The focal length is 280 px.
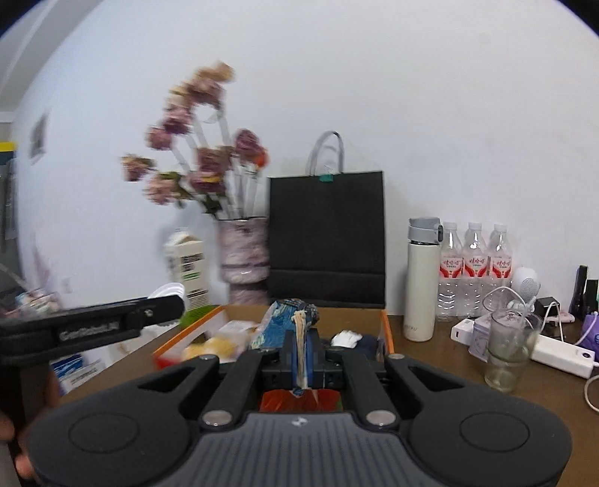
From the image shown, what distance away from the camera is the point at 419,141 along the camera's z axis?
541 mm

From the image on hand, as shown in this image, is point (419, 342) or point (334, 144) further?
point (334, 144)

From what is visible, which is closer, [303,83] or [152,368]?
[152,368]

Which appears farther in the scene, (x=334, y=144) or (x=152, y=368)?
(x=334, y=144)

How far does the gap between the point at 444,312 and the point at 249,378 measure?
0.601 metres

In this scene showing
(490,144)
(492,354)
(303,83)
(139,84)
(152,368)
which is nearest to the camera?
(492,354)

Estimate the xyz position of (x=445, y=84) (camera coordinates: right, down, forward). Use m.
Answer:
(0.340, -0.434, 0.481)

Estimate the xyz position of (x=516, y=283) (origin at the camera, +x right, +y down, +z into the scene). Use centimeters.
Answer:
(48.0, 2.9, 48.3)

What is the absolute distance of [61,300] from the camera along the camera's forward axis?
48.37 inches

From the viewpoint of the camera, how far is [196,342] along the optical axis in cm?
44.9

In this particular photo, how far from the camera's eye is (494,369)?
0.318 m

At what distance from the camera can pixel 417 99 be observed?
51.5 centimetres

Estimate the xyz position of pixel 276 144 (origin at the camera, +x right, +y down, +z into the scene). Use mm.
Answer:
(-61, -314, 647)

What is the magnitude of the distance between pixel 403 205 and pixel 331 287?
0.812 feet

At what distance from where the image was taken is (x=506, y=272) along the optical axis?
1.617 feet

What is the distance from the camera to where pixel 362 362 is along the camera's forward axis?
8.8cm

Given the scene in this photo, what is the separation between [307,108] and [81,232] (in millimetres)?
1152

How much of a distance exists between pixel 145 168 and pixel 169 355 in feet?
1.513

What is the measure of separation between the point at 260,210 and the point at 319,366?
60.5cm

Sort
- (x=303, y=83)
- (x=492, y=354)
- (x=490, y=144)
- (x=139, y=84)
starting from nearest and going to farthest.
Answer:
(x=492, y=354) < (x=490, y=144) < (x=303, y=83) < (x=139, y=84)

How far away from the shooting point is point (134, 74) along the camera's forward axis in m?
0.739

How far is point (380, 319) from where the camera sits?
489mm

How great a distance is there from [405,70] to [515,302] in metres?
0.600
